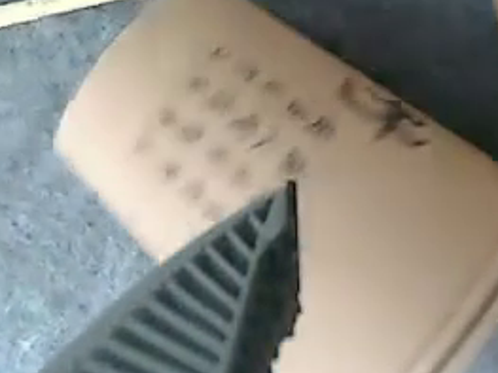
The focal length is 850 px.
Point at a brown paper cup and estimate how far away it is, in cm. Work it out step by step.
Location: (209, 106)
Edge pixels: (116, 43), (474, 355)
Apparent span = √((474 - 116)² + (355 - 43)²) = 475 px
Actual span ≈ 10.1 cm
Distance = focal length × actual span / apparent span = 850 × 10.1 / 475 = 18.1 cm
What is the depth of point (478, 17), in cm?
21.0
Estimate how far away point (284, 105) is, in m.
0.177
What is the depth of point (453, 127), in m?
0.217
